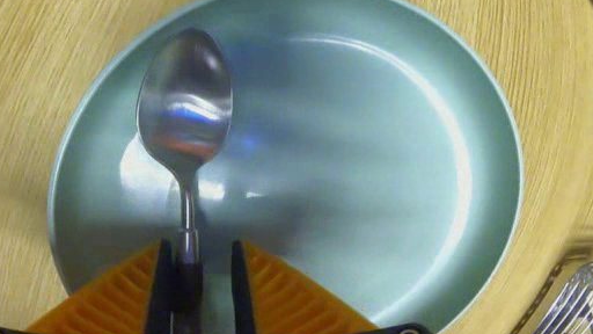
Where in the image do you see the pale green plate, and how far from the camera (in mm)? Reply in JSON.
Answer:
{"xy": [379, 149], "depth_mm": 174}

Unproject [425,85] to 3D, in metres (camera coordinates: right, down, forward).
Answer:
(0.063, -0.041, 0.171)

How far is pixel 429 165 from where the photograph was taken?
0.588ft

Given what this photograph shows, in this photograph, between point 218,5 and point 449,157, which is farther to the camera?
point 449,157

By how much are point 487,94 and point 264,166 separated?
110mm

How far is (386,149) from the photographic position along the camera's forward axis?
17.5 centimetres

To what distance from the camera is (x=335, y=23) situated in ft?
0.507

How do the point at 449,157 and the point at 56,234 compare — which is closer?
the point at 56,234

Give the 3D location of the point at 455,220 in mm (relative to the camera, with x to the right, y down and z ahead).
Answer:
(83, 35, 184)

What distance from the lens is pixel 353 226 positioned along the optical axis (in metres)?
0.177

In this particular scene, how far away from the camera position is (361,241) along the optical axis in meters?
0.179

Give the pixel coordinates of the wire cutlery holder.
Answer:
(581, 325)

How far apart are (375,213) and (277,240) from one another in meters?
0.048

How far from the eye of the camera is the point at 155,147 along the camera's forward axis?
0.134 metres

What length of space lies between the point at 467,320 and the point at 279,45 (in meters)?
0.225

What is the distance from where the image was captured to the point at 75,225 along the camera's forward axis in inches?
5.07

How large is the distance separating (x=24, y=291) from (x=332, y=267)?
0.155 meters

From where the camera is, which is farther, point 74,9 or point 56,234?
point 74,9

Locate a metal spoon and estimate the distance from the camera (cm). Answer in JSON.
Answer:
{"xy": [185, 101], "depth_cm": 13.1}

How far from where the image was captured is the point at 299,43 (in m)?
0.157
